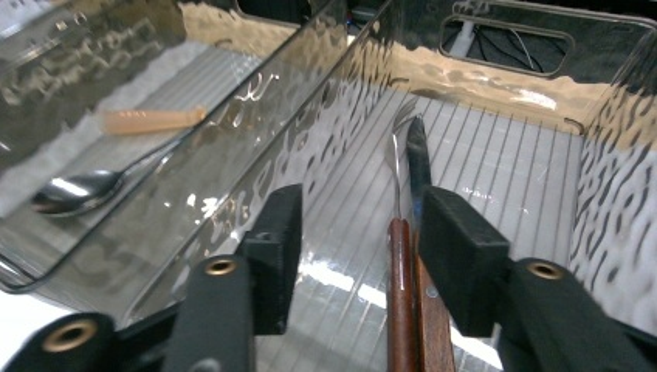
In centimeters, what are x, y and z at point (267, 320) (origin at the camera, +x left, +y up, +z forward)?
(1.4, -3.1, 7.7)

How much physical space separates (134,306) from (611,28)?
0.283 meters

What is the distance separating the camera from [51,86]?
9.53 inches

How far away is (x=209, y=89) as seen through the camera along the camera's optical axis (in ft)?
0.980

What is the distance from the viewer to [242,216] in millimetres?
149

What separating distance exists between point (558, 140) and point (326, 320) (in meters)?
0.203

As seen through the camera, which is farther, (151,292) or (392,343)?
(392,343)

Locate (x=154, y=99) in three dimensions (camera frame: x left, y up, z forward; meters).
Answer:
(0.153, 0.076, 0.295)

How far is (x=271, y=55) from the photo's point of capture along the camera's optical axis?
193 mm

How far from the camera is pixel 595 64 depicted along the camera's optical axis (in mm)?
218

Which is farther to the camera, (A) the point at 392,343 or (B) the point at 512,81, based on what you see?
(B) the point at 512,81

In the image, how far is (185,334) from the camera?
0.053 meters

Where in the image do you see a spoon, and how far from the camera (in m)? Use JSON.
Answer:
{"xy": [75, 189], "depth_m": 0.219}

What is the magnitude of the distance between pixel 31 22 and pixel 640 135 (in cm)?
38.0

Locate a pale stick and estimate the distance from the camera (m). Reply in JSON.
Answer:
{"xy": [151, 120], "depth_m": 0.261}

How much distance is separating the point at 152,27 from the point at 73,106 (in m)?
0.103

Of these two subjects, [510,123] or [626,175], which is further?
[510,123]

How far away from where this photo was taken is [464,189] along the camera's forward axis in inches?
8.62

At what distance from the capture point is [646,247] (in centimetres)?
12.7

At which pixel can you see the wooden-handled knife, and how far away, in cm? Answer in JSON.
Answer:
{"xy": [403, 295], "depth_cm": 16.6}
